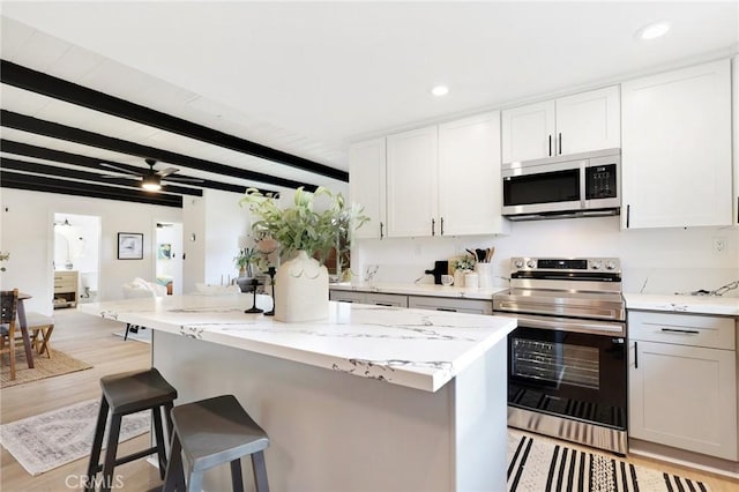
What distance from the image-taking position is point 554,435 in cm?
234

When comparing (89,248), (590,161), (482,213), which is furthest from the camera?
(89,248)

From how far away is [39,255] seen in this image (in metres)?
6.95

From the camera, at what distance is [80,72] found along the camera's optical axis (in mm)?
2656

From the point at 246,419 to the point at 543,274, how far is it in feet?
8.12

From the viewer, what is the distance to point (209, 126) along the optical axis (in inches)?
152

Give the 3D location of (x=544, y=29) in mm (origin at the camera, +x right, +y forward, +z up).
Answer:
(939, 1913, 1162)

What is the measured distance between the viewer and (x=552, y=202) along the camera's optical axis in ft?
8.70

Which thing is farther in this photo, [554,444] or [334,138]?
[334,138]

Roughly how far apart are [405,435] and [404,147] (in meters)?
2.73

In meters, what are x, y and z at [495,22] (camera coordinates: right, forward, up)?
(0.65, 1.85, 1.16)

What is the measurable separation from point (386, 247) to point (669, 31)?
2.65 m

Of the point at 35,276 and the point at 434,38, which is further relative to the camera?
the point at 35,276

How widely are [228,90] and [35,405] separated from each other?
2991 millimetres

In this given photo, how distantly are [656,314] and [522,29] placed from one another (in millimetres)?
1791

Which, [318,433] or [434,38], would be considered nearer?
[318,433]

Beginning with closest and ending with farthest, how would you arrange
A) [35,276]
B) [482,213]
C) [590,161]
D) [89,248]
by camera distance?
1. [590,161]
2. [482,213]
3. [35,276]
4. [89,248]

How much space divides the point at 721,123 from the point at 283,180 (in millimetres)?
5814

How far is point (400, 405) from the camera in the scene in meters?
1.15

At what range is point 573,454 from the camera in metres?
2.17

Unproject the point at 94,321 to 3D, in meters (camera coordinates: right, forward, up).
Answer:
(-5.01, 6.48, -1.37)

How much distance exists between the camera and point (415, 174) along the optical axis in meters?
3.32

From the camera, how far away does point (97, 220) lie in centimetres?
838
